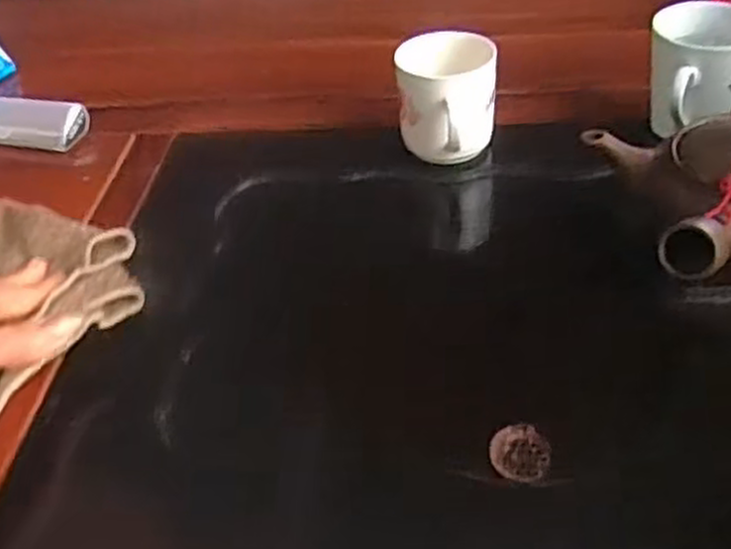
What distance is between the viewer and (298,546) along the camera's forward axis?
61.3 cm

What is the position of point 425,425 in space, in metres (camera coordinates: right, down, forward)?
(0.047, 0.118, 0.605)

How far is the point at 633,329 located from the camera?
0.54 m

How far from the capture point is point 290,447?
0.63m

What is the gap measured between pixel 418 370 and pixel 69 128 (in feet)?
1.11

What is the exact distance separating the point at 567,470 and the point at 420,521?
4.69 inches

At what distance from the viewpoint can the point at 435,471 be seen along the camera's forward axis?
0.60 meters

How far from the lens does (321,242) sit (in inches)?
24.63

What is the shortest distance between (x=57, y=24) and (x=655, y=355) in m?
0.64

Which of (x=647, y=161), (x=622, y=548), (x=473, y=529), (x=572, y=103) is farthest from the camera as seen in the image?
(x=572, y=103)

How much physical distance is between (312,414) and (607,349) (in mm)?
236

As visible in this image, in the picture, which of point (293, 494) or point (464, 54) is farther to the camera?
point (293, 494)

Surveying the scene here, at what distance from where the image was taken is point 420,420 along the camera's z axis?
1.991ft

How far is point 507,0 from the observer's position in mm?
795

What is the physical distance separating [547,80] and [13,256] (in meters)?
0.44

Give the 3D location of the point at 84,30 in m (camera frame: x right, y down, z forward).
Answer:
(-0.281, -0.244, 0.775)

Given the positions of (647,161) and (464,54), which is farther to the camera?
(464,54)

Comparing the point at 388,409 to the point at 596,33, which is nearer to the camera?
the point at 388,409

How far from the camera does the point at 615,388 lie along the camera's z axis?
546mm

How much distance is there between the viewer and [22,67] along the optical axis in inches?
29.00

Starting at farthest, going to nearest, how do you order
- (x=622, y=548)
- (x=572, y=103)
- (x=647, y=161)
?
1. (x=572, y=103)
2. (x=622, y=548)
3. (x=647, y=161)

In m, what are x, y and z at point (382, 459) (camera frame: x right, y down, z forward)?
(0.014, 0.146, 0.612)

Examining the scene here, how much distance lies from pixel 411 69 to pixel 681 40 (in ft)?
0.60
